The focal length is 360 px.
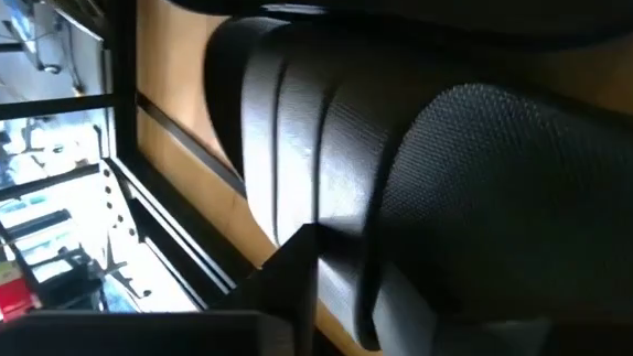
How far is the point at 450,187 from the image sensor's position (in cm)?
9.0

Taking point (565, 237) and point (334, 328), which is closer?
point (565, 237)

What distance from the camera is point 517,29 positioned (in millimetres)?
107

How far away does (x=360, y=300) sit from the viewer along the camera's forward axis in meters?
0.10

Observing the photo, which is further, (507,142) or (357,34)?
(357,34)

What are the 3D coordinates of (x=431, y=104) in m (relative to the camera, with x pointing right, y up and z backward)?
(0.029, 0.019, -0.090)

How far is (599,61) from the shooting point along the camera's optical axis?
10.2 centimetres

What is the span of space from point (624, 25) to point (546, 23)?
0.058ft

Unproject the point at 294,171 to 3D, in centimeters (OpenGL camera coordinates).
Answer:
(-0.7, 0.2, -12.0)

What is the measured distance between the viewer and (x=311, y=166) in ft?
0.37

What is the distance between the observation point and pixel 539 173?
0.268 feet

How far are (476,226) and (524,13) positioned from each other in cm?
6.6

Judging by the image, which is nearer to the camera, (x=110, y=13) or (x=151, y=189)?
(x=110, y=13)

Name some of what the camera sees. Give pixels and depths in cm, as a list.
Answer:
- textured strap (511, 178): 8.5 cm

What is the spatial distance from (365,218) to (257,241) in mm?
152

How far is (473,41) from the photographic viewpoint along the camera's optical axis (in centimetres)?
11.6

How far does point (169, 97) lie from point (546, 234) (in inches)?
9.50

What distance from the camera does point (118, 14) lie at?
9.40 inches
